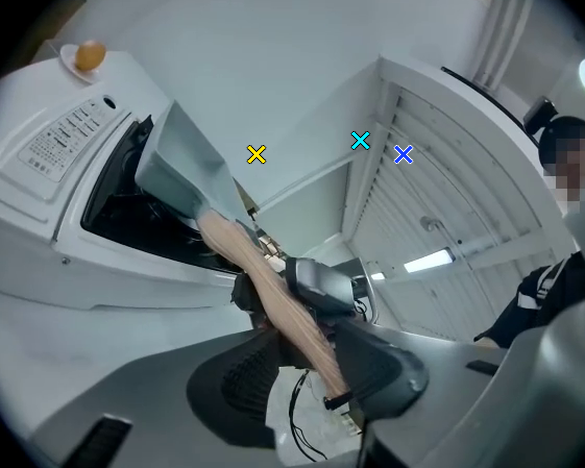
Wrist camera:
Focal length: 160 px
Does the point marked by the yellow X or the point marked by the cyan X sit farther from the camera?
the point marked by the cyan X
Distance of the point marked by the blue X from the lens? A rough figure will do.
1.6 metres
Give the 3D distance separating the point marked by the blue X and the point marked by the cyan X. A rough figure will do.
0.6 metres
